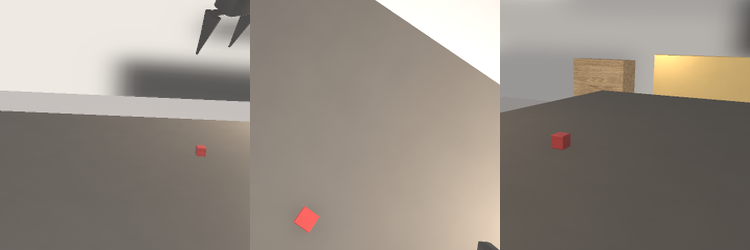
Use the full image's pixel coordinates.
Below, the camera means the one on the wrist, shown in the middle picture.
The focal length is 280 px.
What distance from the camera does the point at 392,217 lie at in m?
0.37

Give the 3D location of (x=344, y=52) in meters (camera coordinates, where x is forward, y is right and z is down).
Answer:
(0.420, -0.046, -0.109)

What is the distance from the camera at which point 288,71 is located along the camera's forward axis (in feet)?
1.27

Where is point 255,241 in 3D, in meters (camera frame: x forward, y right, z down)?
(0.319, -0.141, 0.138)

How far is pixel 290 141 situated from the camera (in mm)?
362

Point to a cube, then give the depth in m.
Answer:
(305, 219), 0.321 m

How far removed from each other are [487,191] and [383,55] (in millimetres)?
247

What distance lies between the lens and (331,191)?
0.36m

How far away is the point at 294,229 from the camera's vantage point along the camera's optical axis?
1.098 ft

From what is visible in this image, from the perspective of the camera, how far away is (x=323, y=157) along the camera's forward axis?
0.37 meters

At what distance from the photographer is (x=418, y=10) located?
60.21 inches

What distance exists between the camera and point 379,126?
402mm

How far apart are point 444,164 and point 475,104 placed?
0.11 meters

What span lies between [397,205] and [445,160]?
0.10 meters
